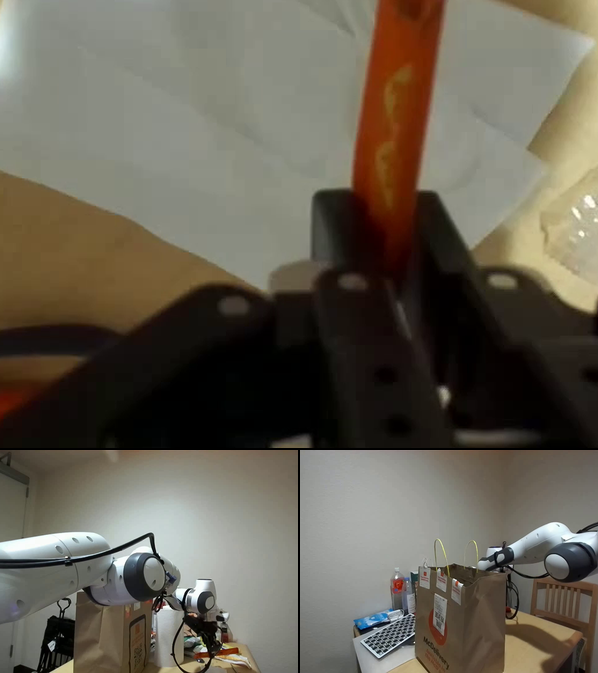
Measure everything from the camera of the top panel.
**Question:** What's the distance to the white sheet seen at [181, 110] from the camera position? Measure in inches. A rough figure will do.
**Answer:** approximately 10 inches

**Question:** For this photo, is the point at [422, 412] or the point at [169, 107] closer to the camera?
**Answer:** the point at [422, 412]

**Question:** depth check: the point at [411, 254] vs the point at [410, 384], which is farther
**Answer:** the point at [411, 254]

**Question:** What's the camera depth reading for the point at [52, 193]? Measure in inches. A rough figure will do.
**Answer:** approximately 10 inches

